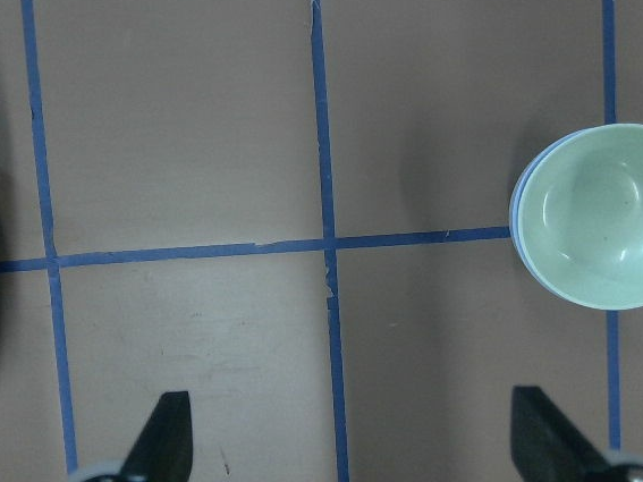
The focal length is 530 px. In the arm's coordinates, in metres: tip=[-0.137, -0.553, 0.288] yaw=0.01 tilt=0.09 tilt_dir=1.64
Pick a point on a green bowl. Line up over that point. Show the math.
Green bowl: at (590, 197)
Where the gripper would land: (326, 270)
Gap right in the picture ~ 0.221 m
Gap up in the picture ~ 0.057 m
Picture right, in the arm's axes = (cos(yaw), sin(yaw)) = (cos(0.01), sin(0.01)) = (1.000, 0.010)
Picture up, in the arm's axes = (-sin(yaw), cos(yaw)) = (-0.010, 1.000)
Move = gap right * picture right + gap up * picture up = 0.221 * (1.000, 0.010) + 0.057 * (-0.010, 1.000) = (0.220, 0.059) m
Goal = tip + move = (-0.137, -0.553) + (0.220, 0.059) = (0.083, -0.494) m
Distance to move = sqrt(0.220**2 + 0.059**2) = 0.228 m
Lined up already (within 0.02 m)? 0.228 >= 0.02, so no
